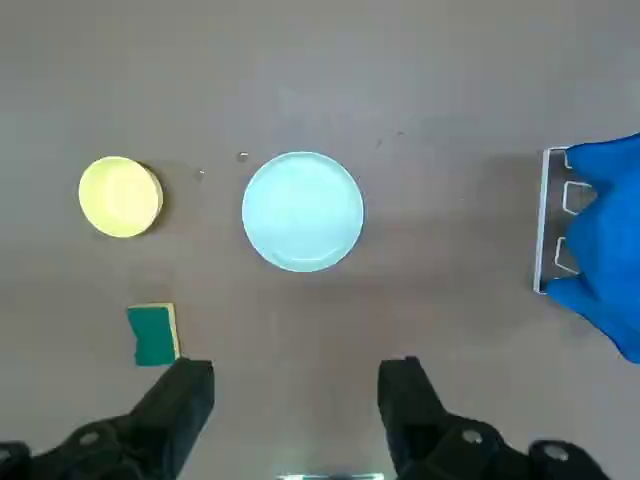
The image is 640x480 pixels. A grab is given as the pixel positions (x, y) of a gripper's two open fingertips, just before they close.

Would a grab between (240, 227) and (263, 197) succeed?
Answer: No

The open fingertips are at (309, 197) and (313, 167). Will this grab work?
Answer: No

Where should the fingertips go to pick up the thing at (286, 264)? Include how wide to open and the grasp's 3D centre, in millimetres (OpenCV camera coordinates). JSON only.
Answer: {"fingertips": [[335, 233], [357, 247]], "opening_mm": 43, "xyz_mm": [37, -5, 607]}

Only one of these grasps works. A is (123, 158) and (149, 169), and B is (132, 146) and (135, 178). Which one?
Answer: B

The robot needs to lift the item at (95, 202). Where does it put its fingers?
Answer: [[117, 150], [124, 177]]

